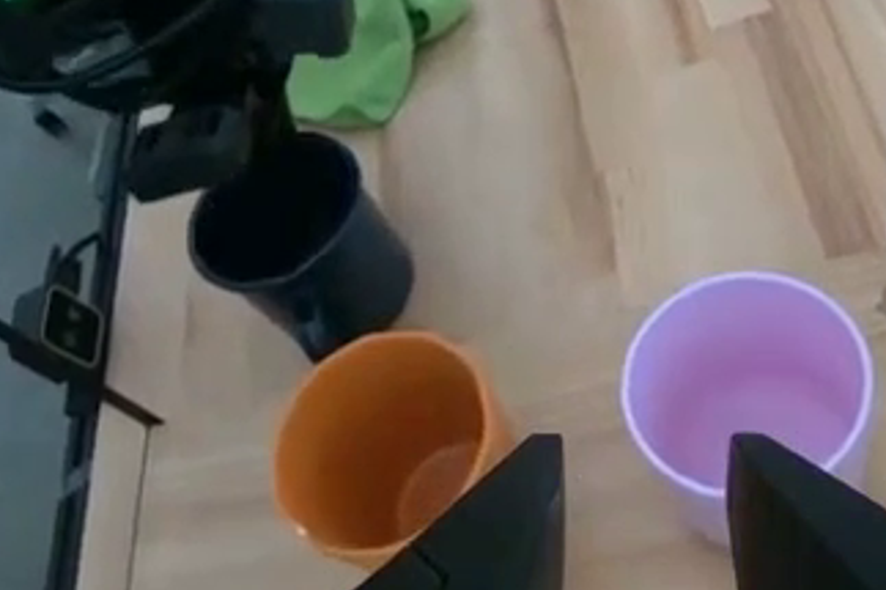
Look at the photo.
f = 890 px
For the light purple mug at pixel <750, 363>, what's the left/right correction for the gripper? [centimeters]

6.2 cm right

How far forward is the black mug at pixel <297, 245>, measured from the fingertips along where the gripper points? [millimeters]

395 mm

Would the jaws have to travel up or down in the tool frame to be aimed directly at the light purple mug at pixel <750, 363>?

down

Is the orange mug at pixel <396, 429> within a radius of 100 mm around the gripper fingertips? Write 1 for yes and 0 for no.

0

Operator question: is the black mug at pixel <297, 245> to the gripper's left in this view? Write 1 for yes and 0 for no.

1

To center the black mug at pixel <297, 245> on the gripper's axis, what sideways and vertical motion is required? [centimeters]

17.0 cm left and 8.4 cm down

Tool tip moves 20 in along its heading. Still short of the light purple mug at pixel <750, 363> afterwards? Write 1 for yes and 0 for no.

0

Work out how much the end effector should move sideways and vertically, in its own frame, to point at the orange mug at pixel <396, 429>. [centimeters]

8.8 cm left and 12.4 cm down

